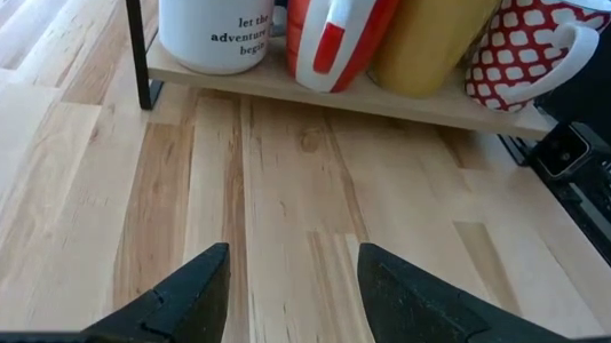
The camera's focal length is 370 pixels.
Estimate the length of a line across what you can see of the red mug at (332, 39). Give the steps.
Physical size ~ 8.0 cm
Edges: (286, 39), (380, 39)
Size in the image = 380 - 286 = 94 px
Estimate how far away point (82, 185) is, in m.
0.283
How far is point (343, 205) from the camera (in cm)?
31.4
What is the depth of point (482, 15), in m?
0.299
